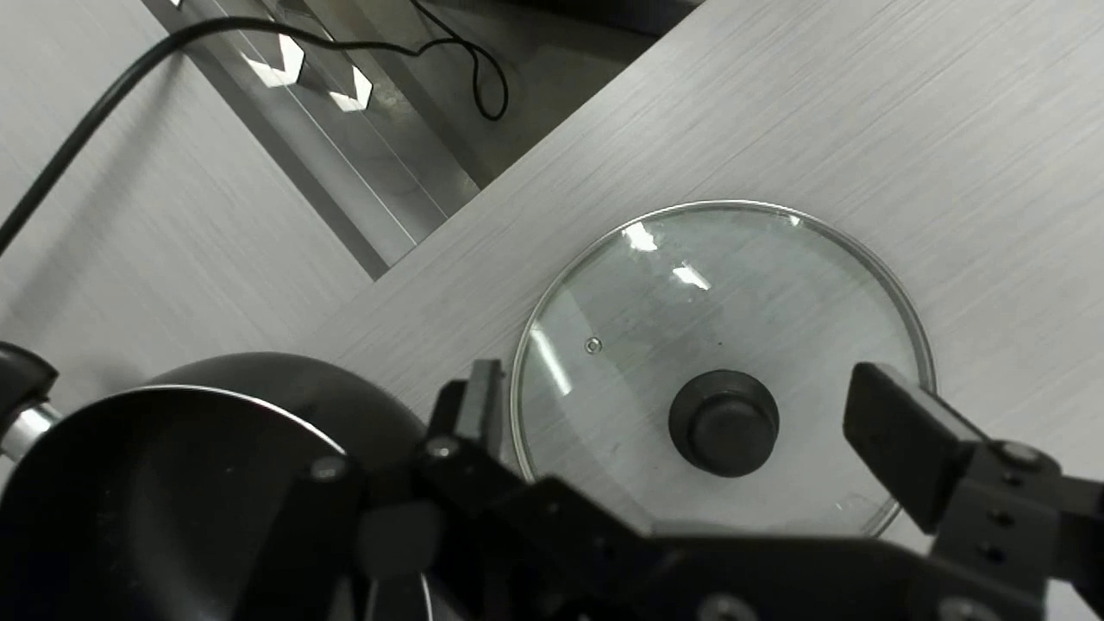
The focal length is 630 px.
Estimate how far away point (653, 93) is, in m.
0.36
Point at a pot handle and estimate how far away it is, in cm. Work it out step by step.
Location: (28, 417)
Endpoints: (30, 351), (30, 448)
Apparent span = 448 - 351 = 97 px
True span ≈ 5.2 cm
Distance from the camera = focal length * true span / apparent span = 630 * 5.2 / 97 = 33.8 cm
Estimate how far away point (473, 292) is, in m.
0.40
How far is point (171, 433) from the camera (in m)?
0.41
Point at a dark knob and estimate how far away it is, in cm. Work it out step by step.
Location: (722, 419)
Endpoints: (672, 404), (775, 439)
Apparent span = sqrt((775 - 672)^2 + (439 - 404)^2) = 109 px
True span ≈ 5.7 cm
Distance from the camera = focal length * true span / apparent span = 630 * 5.7 / 109 = 32.9 cm
